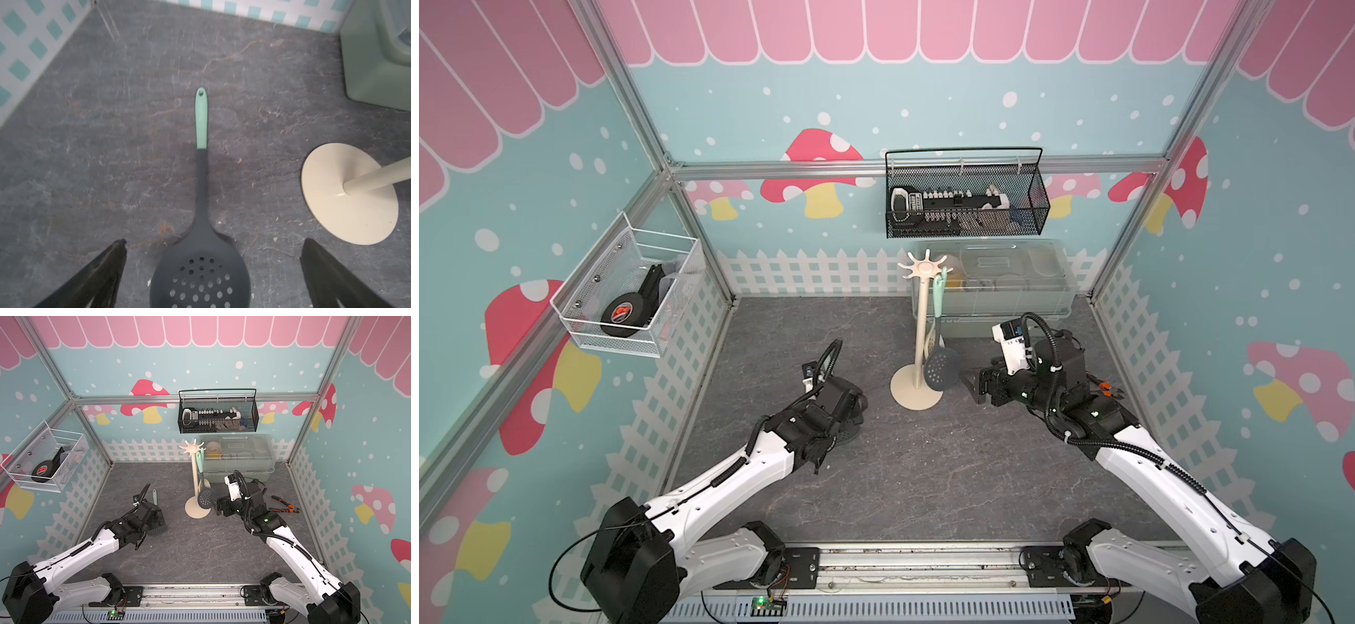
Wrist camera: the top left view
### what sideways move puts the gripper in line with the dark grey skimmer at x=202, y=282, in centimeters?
Maybe 1.3 cm to the left.

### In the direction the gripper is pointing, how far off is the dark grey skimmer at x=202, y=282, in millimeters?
55 mm or so.

